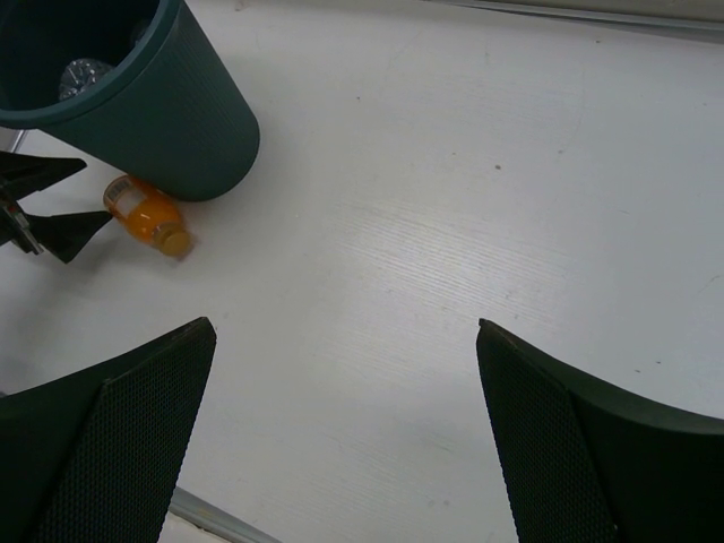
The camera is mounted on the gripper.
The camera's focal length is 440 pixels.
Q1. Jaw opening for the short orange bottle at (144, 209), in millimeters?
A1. 65

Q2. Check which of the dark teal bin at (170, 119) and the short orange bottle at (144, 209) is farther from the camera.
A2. short orange bottle

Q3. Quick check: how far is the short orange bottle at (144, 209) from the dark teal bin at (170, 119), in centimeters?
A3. 16.3

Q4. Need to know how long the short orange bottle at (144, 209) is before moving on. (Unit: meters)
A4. 0.126

